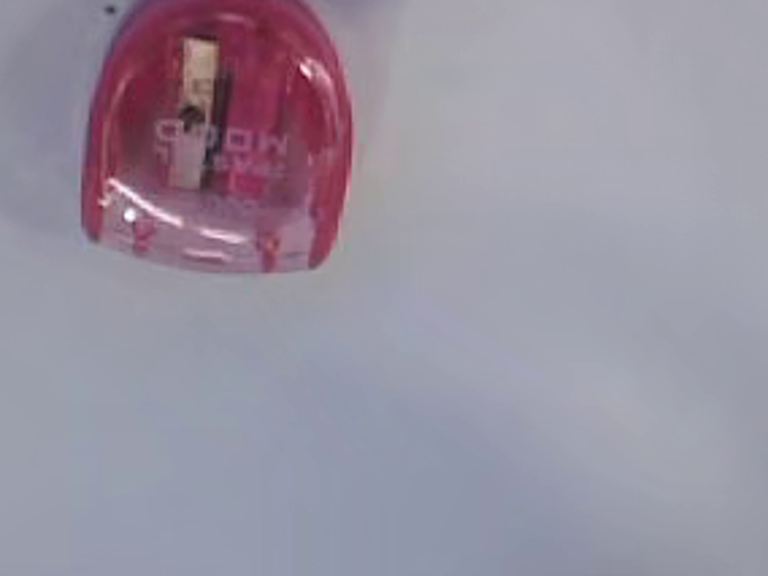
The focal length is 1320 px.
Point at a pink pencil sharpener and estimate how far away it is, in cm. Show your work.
Location: (223, 106)
Edge pixels: (93, 108), (349, 134)
Apparent span = sqrt((349 - 93)**2 + (134 - 108)**2) = 257 px
Physical span ~ 3.4 cm
Distance = focal length * physical span / apparent span = 1320 * 3.4 / 257 = 17.5 cm
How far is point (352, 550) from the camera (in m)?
0.232
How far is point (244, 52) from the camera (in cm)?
17.3
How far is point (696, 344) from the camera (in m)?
0.213
